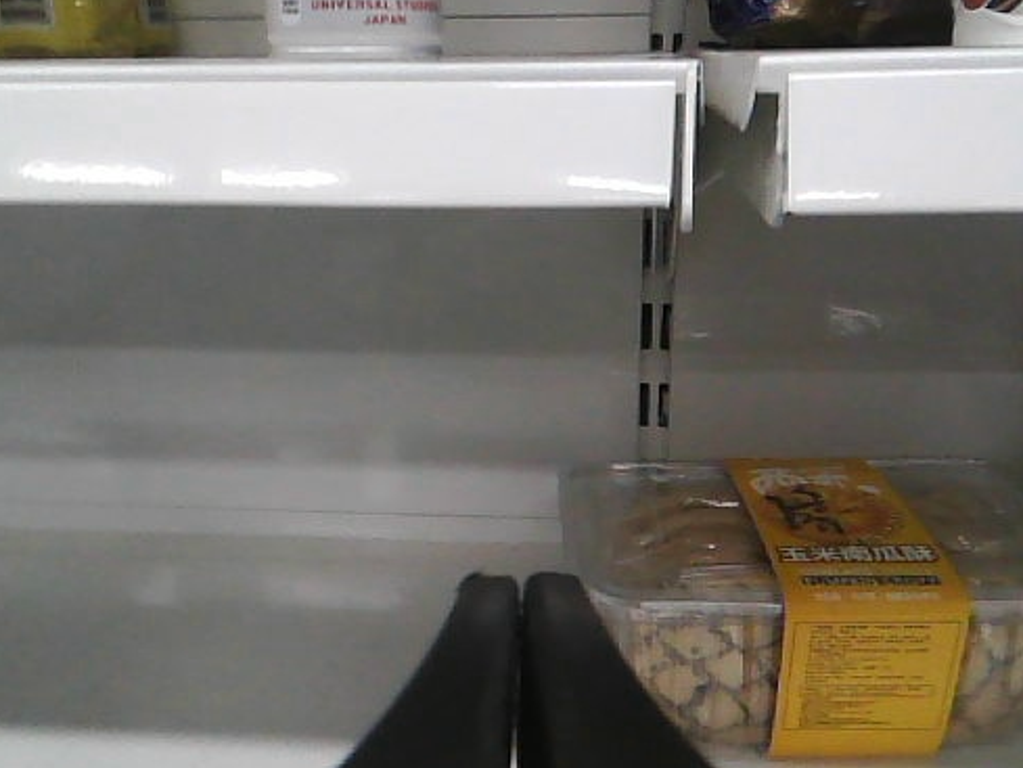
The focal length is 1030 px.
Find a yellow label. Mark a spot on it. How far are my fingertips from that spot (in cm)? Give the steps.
Where the fingertips would meet: at (522, 649), depth ~ 12.0 cm
Yellow label: at (873, 593), depth ~ 41.4 cm
Ahead = object depth - fingertip depth = 41.4 - 12.0 = 29.4 cm
Right of the fingertips ~ 14.0 cm
Down from the fingertips ~ 5.1 cm
Total distance = sqrt(ahead**2 + right**2 + down**2) = sqrt(29.4**2 + 14.0**2 + 5.1**2) = 33.0 cm
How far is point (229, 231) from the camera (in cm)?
62.2
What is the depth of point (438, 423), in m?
0.644
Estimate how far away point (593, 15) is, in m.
0.560
